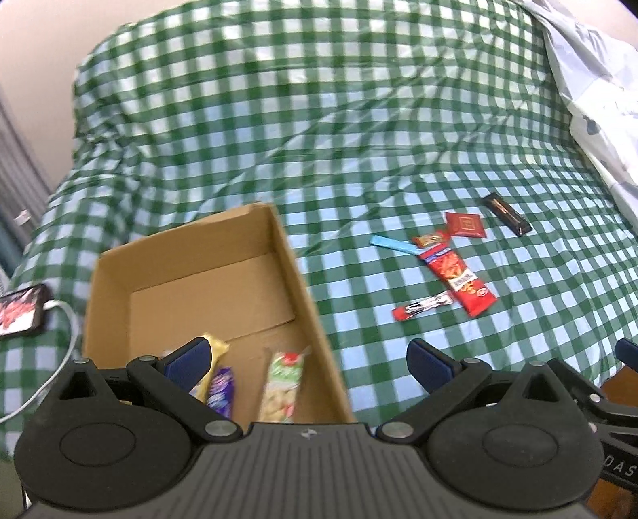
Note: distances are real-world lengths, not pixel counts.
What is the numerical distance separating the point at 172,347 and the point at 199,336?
4.4 cm

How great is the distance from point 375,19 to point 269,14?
219 mm

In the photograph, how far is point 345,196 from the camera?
58.0 cm

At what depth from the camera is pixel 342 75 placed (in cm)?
54.2

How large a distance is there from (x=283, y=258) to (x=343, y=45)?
46.2 centimetres

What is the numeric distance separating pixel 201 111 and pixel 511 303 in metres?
0.68

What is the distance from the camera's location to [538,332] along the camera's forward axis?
0.38 m

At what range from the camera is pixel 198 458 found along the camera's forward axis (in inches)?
1.82

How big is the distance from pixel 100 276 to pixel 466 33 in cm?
88.2

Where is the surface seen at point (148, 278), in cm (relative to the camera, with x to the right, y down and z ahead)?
(-27.3, 2.9, 42.8)

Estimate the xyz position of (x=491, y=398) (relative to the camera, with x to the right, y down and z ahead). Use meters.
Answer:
(0.057, 0.045, 0.080)

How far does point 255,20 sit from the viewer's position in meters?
0.45

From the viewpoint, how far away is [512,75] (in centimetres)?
56.2

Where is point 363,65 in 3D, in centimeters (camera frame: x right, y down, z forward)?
(9.5, -40.9, 53.5)

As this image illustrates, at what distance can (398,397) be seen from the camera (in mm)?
347

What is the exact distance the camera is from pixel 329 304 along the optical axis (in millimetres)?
448

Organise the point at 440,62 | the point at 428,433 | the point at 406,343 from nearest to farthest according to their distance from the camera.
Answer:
the point at 428,433, the point at 406,343, the point at 440,62

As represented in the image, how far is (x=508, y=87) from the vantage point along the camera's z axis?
57.8cm

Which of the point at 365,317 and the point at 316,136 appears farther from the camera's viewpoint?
the point at 316,136

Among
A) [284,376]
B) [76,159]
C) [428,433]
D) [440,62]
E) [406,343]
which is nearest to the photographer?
[428,433]

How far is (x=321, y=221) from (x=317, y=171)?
112 millimetres

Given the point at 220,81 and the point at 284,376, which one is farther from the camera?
the point at 220,81

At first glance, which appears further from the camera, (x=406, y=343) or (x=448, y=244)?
(x=448, y=244)
